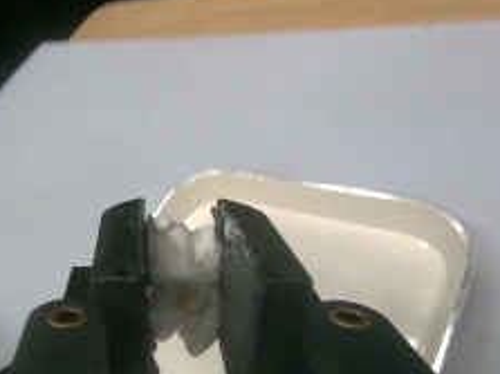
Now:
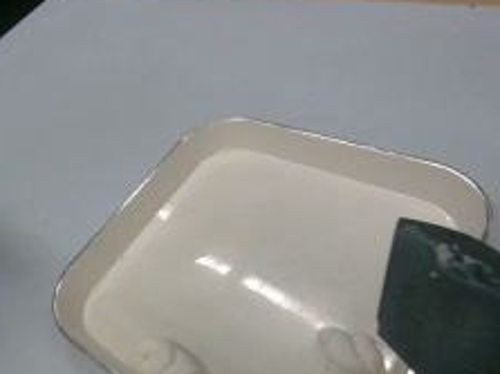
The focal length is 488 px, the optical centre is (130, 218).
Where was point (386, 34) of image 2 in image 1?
[350, 63]
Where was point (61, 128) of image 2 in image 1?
[50, 196]
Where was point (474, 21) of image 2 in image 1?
[432, 40]
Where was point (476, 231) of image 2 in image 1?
[460, 266]
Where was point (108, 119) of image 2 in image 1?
[94, 181]
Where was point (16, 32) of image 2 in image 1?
out of view
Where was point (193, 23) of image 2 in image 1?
[164, 72]
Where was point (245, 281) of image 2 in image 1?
hidden
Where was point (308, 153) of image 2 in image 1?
[287, 199]
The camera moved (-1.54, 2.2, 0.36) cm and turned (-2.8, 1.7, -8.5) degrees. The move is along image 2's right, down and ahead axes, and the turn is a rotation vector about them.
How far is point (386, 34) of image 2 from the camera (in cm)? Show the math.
Same point in image 1: (350, 63)
Lens distortion: small
Without the rotation = (350, 63) rotated by (2.8, -1.7, 8.5) degrees = (358, 72)
Parallax in y = 72 - 34 = 38 px
Pixels from centre = 72 - 218 = -146 px
Depth = (focal length * move down - pixels from centre * move ahead) / parallax = (488 * 2.2 - (-146) * 0.36) / 38 = (1073.6 - (-52.56)) / 38 = 1126.16 / 38 = 29.6 cm
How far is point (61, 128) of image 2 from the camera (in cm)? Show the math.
Same point in image 1: (50, 196)
Lens distortion: small
Without the rotation = (50, 196) rotated by (2.8, -1.7, 8.5) degrees = (41, 159)
Parallax in y = 159 - 128 = 31 px
Pixels from centre = 159 - 218 = -59 px
Depth = (focal length * move down - pixels from centre * move ahead) / parallax = (488 * 2.2 - (-59) * 0.36) / 31 = (1073.6 - (-21.24)) / 31 = 1094.84 / 31 = 35.3 cm
